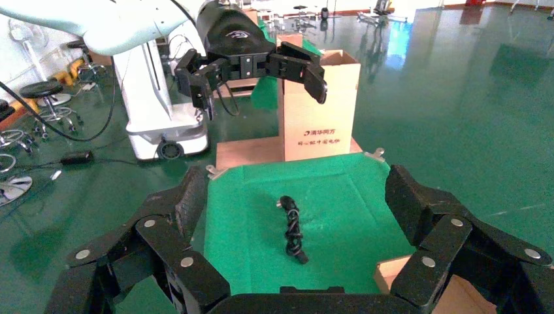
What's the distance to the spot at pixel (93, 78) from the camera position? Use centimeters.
Approx. 358.8 centimeters
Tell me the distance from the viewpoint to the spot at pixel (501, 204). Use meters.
Approx. 1.538 meters
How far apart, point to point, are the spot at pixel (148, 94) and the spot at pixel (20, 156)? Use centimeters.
Approx. 129.0 centimeters
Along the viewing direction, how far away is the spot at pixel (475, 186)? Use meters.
Approx. 1.664 meters
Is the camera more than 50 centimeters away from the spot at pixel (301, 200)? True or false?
True
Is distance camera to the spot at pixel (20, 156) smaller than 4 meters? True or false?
True
